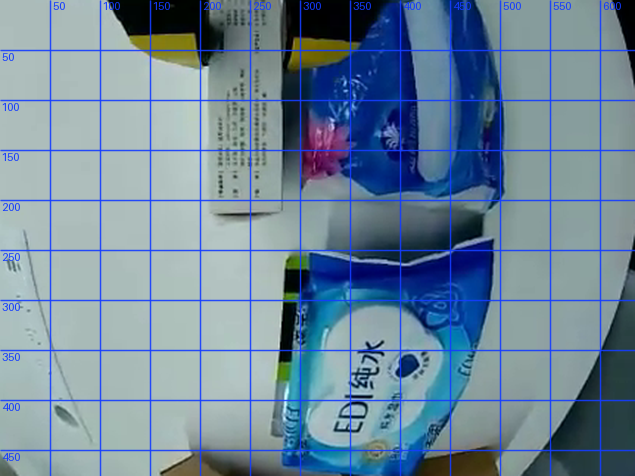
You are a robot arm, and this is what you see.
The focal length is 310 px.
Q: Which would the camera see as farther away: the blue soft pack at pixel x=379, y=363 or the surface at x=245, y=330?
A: the surface at x=245, y=330
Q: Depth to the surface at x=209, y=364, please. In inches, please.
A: 8.2 inches
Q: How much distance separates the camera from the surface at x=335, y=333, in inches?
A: 6.2 inches
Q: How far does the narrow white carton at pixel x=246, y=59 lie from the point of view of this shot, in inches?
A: 3.7 inches
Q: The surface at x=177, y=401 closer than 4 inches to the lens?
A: nope
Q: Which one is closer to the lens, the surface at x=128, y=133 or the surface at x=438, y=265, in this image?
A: the surface at x=438, y=265
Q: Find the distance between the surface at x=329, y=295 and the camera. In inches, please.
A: 6.0 inches
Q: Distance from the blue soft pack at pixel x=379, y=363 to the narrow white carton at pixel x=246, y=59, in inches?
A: 6.3 inches
